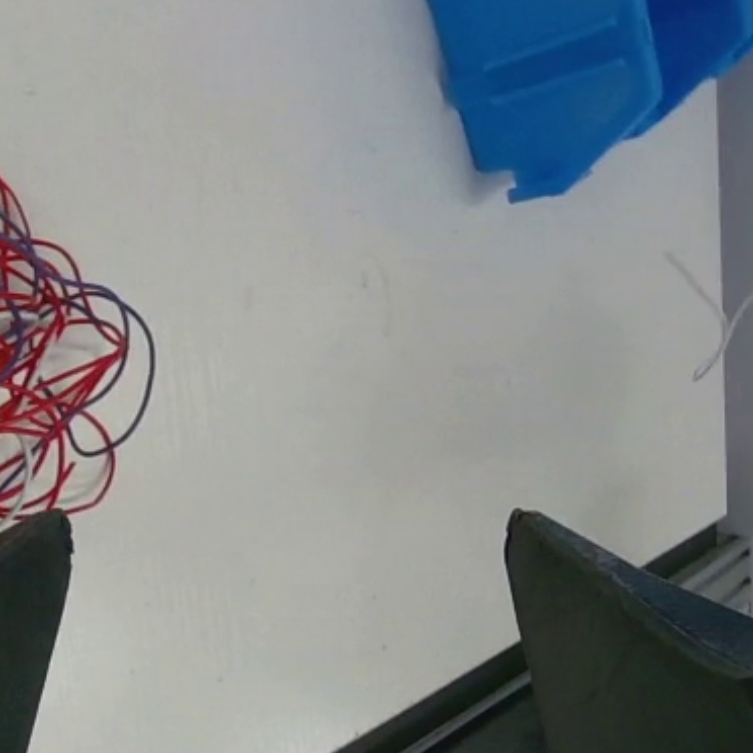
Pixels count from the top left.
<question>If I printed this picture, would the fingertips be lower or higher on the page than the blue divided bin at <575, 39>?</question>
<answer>Lower.</answer>
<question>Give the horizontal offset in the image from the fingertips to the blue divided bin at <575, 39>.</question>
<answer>13.7 centimetres right.</answer>
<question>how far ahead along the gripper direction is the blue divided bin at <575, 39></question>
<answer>30.9 centimetres.</answer>
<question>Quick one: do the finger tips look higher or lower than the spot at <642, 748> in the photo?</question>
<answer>Higher.</answer>
